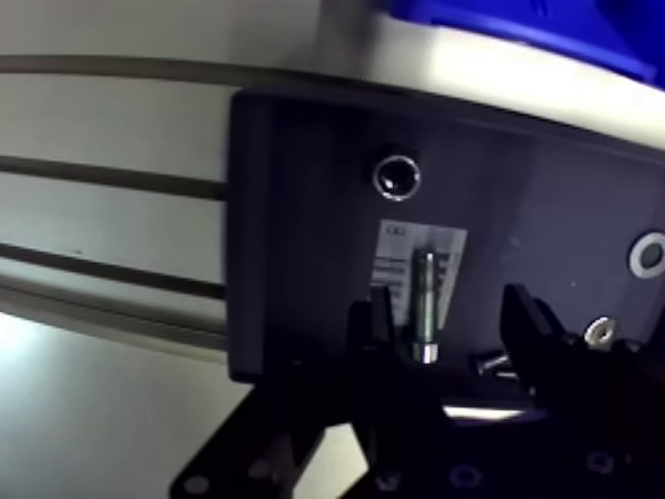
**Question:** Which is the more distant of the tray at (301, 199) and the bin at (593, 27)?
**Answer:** tray

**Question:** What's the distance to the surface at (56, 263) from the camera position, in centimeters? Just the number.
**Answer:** 23.7

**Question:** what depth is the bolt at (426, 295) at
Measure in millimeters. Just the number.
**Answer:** 210

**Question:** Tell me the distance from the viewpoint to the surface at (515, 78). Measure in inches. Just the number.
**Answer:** 7.1

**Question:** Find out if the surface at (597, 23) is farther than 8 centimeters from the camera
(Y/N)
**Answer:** Y.

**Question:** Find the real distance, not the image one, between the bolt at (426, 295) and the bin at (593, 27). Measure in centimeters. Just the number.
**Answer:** 12.6

